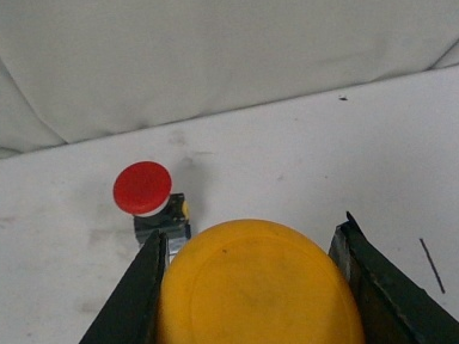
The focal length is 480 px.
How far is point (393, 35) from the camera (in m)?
0.349
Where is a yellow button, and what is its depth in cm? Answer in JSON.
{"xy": [259, 327], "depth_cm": 7.7}
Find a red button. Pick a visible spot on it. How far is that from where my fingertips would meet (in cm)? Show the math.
Where the fingertips would meet: pixel (230, 236), depth ≈ 10.0 cm
Red button: pixel (142, 184), depth ≈ 29.8 cm
Forward = object depth - fingertip depth = 29.8 - 10.0 = 19.8 cm
Right of the fingertips ≈ -3.9 cm
Down from the fingertips ≈ 1.2 cm
Straight-line distance = √(forward² + right² + down²) = √(19.8² + (-3.9)² + 1.2²) = 20.2 cm
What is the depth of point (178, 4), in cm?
30.0
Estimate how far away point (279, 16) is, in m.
0.319
